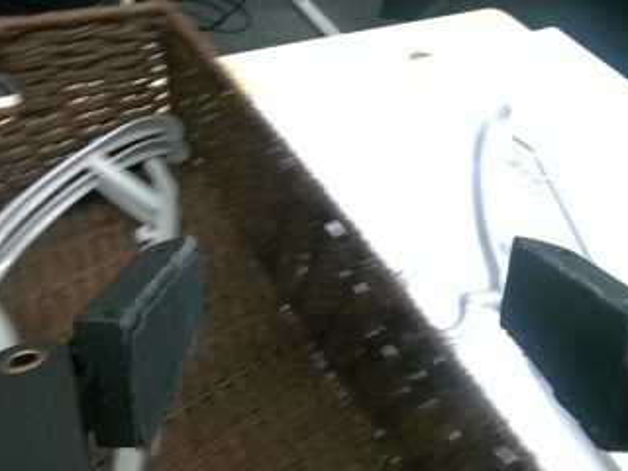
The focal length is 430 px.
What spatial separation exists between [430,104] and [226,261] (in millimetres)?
295

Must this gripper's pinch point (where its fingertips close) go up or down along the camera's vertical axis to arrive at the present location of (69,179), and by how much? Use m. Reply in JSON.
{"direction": "up", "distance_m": 0.041}

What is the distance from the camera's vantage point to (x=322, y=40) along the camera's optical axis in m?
0.532

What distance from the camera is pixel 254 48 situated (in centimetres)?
166.1

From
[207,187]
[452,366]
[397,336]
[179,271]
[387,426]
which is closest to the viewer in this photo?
[179,271]

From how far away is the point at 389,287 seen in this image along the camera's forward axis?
0.170 metres

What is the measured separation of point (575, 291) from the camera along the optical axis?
0.249ft

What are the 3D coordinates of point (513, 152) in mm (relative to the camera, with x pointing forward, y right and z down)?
(439, 206, -86)

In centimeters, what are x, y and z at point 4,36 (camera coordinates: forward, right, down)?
(21.7, -15.8, -10.2)

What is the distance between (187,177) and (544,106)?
0.423m

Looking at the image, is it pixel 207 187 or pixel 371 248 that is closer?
pixel 371 248

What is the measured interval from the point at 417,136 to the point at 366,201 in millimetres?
109

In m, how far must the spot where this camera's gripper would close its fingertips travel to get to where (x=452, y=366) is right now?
0.073

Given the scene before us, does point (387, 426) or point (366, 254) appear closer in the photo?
point (366, 254)

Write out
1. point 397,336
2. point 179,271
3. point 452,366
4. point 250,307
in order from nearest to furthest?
1. point 179,271
2. point 452,366
3. point 397,336
4. point 250,307

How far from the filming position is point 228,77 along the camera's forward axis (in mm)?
223

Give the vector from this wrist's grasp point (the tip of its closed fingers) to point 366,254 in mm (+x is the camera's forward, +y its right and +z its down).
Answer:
(63, 11, 0)

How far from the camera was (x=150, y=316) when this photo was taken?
7.1 centimetres

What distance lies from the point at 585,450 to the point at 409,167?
0.252m

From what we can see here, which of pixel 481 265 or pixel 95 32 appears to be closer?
pixel 95 32

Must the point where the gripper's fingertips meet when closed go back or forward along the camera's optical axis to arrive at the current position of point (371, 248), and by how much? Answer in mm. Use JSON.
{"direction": "forward", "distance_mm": 62}

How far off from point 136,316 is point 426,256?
0.976ft

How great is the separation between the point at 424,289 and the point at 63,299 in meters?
0.243

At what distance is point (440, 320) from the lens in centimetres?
30.9

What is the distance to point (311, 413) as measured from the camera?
24.9 centimetres

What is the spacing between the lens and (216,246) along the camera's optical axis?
0.974 ft

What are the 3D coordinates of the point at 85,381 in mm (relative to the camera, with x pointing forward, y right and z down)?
(61, -33, 21)
